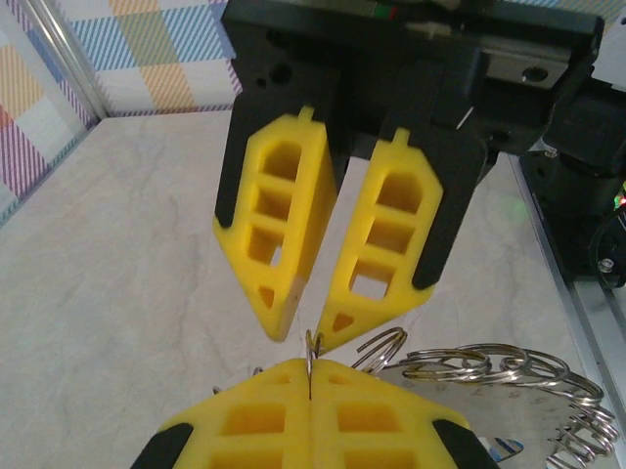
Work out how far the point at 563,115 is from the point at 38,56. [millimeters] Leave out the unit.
798
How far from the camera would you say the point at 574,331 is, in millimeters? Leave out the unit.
330
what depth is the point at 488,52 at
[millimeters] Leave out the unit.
96
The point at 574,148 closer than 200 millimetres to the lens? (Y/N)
N
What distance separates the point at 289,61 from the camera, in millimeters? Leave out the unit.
106
